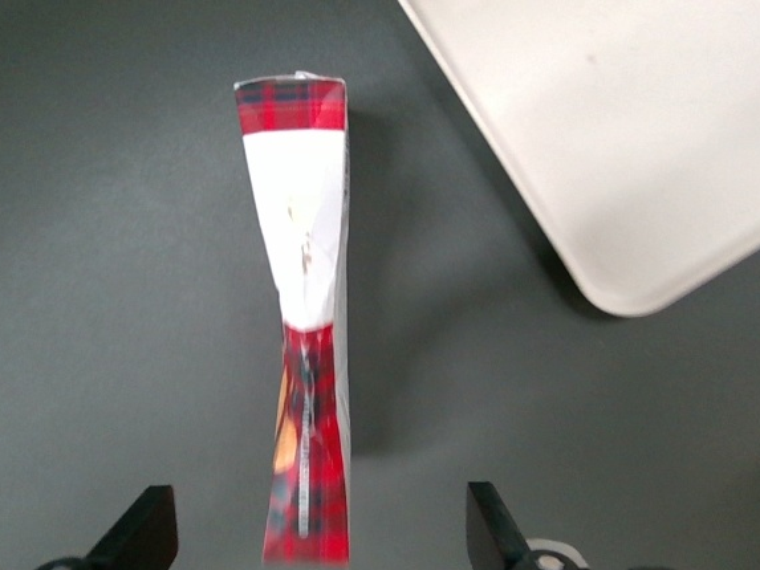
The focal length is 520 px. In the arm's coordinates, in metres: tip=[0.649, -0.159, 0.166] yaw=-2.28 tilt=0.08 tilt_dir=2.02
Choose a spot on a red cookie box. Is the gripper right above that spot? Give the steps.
Red cookie box: pixel (305, 333)
Spot straight below the gripper: (328, 423)
Error right in the picture ≈ -0.008 m
Error up in the picture ≈ 0.040 m
Picture right, in the arm's axes = (cos(yaw), sin(yaw)) = (cos(-2.28), sin(-2.28)) = (-0.651, -0.759)
Picture up, in the arm's axes = (-sin(yaw), cos(yaw)) = (0.759, -0.651)
Move = error right × picture right + error up × picture up = -0.008 × (-0.651, -0.759) + 0.040 × (0.759, -0.651) = (0.036, -0.020) m
New position = tip + move = (0.649, -0.159) + (0.036, -0.020) = (0.685, -0.179) m
Length of the move = √(0.036² + (-0.020)²) = 0.041 m
Lined up (within 0.02 m)? 0.041 ≥ 0.02, so no
